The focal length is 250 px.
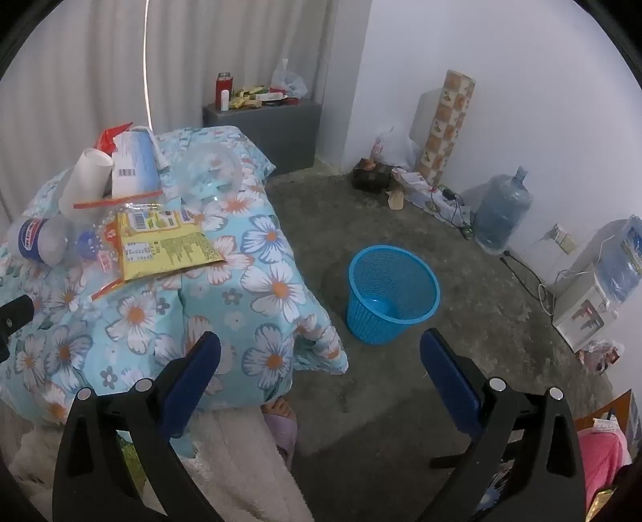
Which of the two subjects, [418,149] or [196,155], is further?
[418,149]

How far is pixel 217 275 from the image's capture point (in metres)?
0.176

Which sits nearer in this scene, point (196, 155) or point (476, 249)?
point (196, 155)

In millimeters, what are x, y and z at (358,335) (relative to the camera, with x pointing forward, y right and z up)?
(740, 119, -206)

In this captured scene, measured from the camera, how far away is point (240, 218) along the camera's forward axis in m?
0.227

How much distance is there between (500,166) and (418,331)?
1.347 metres

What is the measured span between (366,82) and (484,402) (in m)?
1.525

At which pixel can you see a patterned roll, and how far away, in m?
[450, 125], 1.204 m

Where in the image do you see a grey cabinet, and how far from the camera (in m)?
(281, 133), 1.226 m

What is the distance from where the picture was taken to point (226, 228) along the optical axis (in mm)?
214

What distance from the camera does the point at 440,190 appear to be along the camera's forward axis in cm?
155.6

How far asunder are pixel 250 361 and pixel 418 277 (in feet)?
1.917

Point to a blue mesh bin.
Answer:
[391, 293]

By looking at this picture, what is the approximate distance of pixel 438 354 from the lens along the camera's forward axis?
0.085m

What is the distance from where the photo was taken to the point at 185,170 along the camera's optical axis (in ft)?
0.821

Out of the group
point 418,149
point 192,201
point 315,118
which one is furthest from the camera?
point 418,149

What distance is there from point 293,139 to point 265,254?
52.75 inches

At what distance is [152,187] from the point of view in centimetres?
21.9

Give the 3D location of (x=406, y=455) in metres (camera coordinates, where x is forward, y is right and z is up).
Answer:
(0.544, 0.255, -0.554)

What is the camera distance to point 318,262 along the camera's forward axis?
1011 mm
